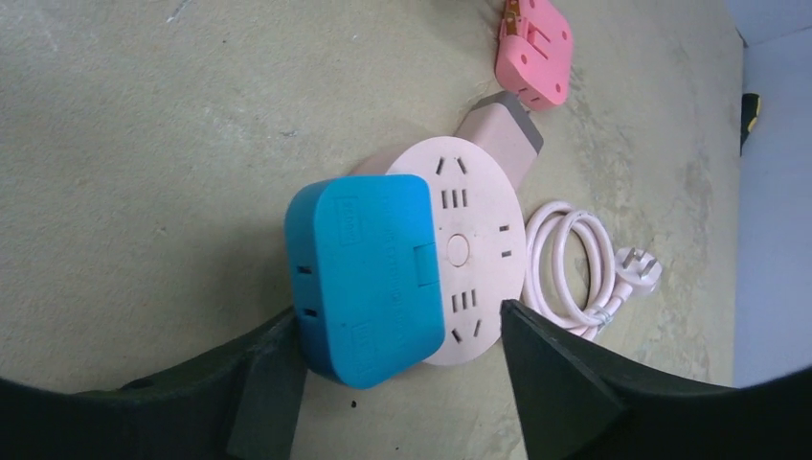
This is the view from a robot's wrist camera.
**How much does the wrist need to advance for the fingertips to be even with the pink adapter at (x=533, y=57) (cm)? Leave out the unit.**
16.7

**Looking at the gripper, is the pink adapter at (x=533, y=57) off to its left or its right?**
right

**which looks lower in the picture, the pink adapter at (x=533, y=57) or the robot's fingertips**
the robot's fingertips

